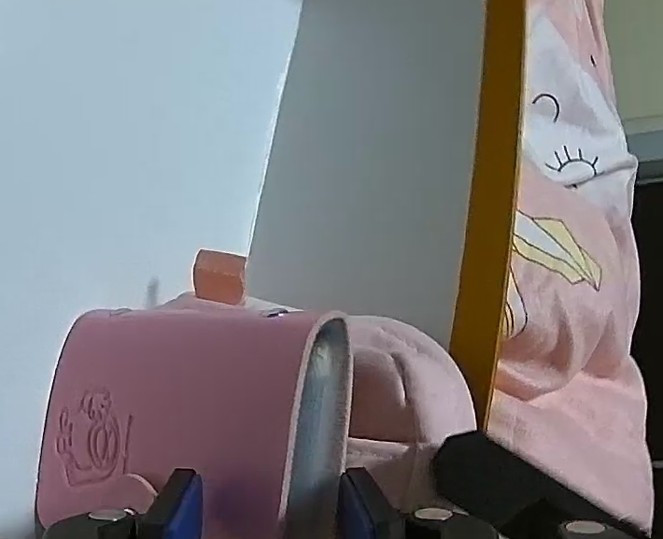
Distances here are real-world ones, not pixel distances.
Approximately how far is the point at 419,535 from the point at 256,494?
0.042 m

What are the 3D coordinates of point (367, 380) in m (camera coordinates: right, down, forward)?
(0.009, 0.027, 0.169)

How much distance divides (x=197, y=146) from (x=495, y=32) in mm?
111

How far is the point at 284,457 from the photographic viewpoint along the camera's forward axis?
0.136m

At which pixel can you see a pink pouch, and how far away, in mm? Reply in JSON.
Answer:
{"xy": [171, 418], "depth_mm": 157}

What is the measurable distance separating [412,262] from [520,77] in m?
0.069

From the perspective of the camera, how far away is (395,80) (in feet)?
0.801

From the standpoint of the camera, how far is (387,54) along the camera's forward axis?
0.820ft

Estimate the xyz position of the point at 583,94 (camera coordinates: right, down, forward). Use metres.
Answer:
(0.175, -0.123, 0.455)

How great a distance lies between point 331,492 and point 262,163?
0.153m

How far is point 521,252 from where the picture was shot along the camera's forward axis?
10.72 inches

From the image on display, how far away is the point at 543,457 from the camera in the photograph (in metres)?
0.248

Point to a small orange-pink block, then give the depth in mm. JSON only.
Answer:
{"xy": [220, 277], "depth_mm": 218}

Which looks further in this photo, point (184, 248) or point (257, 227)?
point (257, 227)

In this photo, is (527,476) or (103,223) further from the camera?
(103,223)

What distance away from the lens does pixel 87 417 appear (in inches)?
6.96

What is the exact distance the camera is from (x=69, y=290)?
20.2cm

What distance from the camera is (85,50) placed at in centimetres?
20.8

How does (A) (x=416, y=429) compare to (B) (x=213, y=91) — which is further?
(B) (x=213, y=91)
